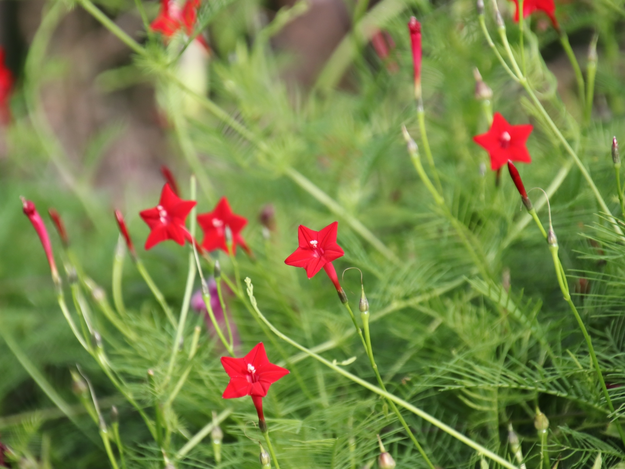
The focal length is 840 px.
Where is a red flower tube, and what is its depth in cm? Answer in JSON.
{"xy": [252, 378], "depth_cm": 24.6}
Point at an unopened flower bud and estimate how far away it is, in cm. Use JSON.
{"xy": [216, 439], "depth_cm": 27.0}
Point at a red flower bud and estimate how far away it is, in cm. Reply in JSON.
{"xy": [42, 236], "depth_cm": 28.5}
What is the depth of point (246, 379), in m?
0.243
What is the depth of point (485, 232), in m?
0.322
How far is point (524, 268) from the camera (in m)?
0.342
